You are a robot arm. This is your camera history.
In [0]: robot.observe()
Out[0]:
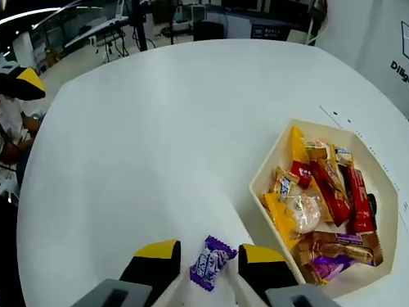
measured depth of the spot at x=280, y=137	16.8 cm.
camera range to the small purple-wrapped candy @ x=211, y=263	11.9 cm.
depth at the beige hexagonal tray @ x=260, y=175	14.1 cm.
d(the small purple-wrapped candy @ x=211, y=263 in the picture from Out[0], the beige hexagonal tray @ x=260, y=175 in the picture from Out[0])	8.4 cm.
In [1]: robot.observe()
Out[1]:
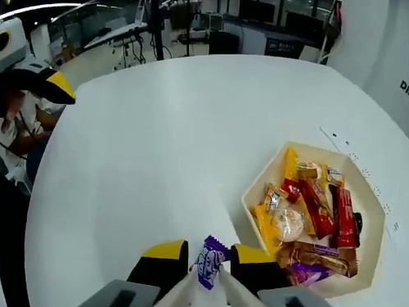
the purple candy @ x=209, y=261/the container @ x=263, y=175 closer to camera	The purple candy.
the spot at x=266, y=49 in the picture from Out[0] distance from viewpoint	47.3 cm.
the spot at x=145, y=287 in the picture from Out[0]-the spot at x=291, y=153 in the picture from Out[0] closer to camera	The spot at x=145, y=287 in the picture from Out[0].
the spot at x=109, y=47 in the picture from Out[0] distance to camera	244.4 cm.
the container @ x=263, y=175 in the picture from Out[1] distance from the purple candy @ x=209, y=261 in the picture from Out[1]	10.4 cm.
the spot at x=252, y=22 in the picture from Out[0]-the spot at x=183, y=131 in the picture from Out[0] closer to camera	The spot at x=183, y=131 in the picture from Out[0].
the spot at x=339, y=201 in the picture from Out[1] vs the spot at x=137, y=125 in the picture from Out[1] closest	The spot at x=339, y=201 in the picture from Out[1].
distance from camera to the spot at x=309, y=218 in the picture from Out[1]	14.5 cm.
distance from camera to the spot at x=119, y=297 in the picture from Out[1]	4.1 cm.
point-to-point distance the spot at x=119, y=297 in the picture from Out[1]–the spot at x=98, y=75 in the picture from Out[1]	336.5 cm.
